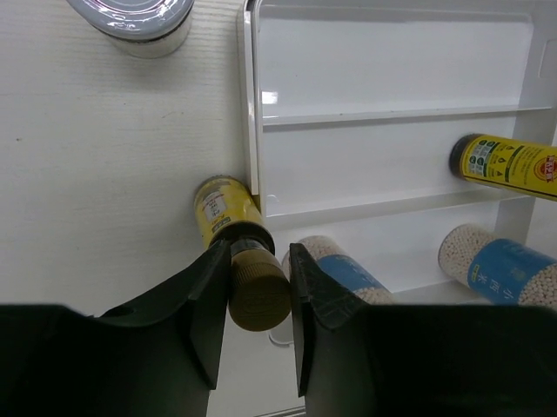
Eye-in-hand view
**Question:** How far left or right should I steer the arm to line up with the tray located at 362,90? Round it. Say it as you would aloud.
**Answer:** Right by eight centimetres

**Question:** Please estimate how far the tray lies ahead of the gripper tips along its pointing axis. Round it. Say it as you would aloud.
**Answer:** Seventeen centimetres

**Question:** Range to the cap located at 259,295? Round it. Say it as you would aloud.
**Answer:** Thirteen centimetres

